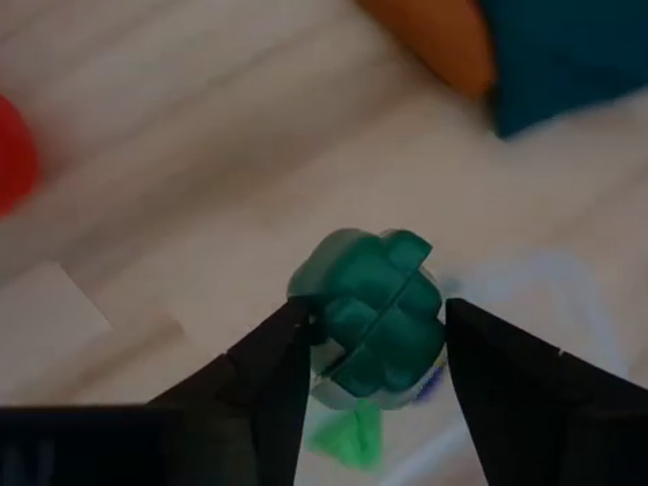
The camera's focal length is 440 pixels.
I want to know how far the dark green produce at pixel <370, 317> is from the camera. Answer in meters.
0.095 meters

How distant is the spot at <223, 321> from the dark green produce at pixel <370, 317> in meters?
0.147 meters

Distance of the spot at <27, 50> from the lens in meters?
0.176 meters

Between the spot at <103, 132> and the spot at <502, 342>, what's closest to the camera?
The spot at <502, 342>

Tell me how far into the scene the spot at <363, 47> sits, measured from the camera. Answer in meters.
0.207 meters

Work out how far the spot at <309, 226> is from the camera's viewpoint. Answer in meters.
0.224 meters

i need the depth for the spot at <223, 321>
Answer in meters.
0.226 meters

